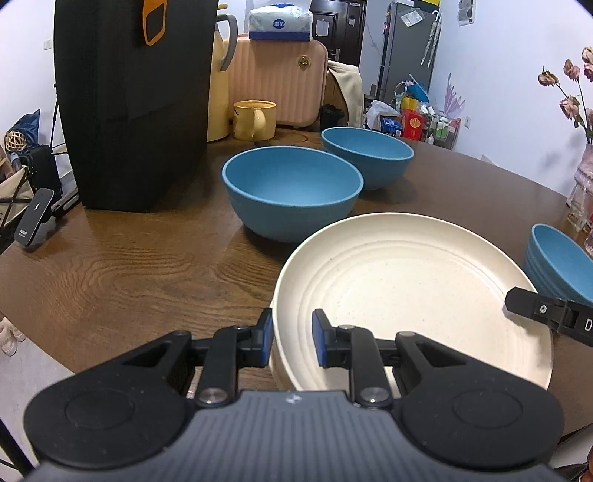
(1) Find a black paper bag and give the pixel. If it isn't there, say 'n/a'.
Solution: column 133, row 103
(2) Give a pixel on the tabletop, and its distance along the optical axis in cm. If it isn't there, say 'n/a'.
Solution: column 129, row 267, 26.0cm
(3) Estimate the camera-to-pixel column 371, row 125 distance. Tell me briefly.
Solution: The distance between the lens and pixel column 371, row 125 is 227.0cm.
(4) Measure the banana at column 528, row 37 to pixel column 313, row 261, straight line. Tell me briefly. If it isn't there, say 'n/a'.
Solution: n/a
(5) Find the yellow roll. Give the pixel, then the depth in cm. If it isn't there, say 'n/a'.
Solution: n/a
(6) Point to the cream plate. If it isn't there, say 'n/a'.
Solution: column 414, row 296
